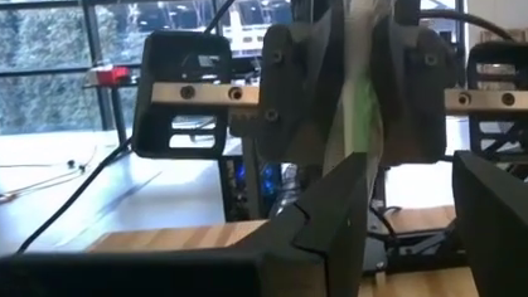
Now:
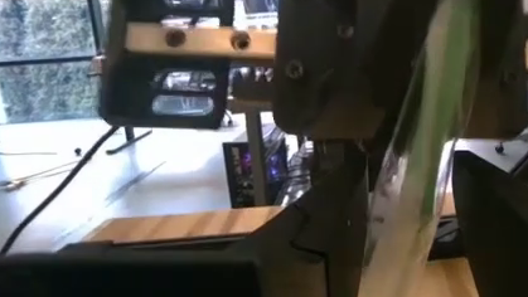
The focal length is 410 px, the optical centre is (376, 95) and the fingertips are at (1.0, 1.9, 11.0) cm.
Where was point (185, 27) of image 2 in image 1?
[195, 83]
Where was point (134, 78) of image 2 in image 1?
[157, 122]
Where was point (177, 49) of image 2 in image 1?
[189, 100]
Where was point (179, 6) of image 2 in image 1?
[189, 66]
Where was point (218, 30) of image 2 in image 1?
[219, 86]
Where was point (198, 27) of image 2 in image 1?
[204, 83]
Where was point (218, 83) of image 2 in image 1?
[220, 124]
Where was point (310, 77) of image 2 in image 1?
[282, 120]
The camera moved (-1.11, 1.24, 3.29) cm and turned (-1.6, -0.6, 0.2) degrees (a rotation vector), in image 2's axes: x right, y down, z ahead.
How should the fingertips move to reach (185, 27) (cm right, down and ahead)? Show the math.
Match in image 1: (195, 83)
Lens distortion: small
Without the rotation = (195, 83) rotated by (1.6, 0.6, -0.2) degrees = (200, 72)
Disparity in y = 72 - 27 = 45 px
Pixels from centre = 72 - 95 = -23 px
Depth = (focal length * move down - pixels from centre * move ahead) / disparity = (410 * 1.24 - (-23) * 3.29) / 45 = (508.4 - (-75.67)) / 45 = 584.07 / 45 = 13.0 cm
Right of the camera = (x - centre x) * depth / focal length = (185 - 376) * 13.0 / 410 = -6.1 cm
Down from the camera = (y - centre y) * depth / focal length = (27 - 95) * 13.0 / 410 = -2.2 cm
From the fingertips = (right, down, depth) - fingertips = (-6.1, -2.2, 13.0) - (1.0, 1.9, 11.0) = (-7.1, -4.1, 2.0) cm
Between the fingers? no
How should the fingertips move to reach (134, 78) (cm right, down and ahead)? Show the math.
Match in image 1: (157, 122)
Lens distortion: small
Without the rotation = (157, 122) rotated by (1.6, 0.6, -0.2) degrees = (163, 111)
Disparity in y = 111 - 78 = 33 px
Pixels from centre = 111 - 95 = 16 px
Depth = (focal length * move down - pixels from centre * move ahead) / disparity = (410 * 1.24 - 16 * 3.29) / 33 = (508.4 - 52.64) / 33 = 455.76 / 33 = 13.8 cm
Right of the camera: about -8.3 cm
Down from the camera: about -0.6 cm
From the fingertips = (right, down, depth) - fingertips = (-8.3, -0.6, 13.8) - (1.0, 1.9, 11.0) = (-9.3, -2.5, 2.8) cm
Between the fingers? no
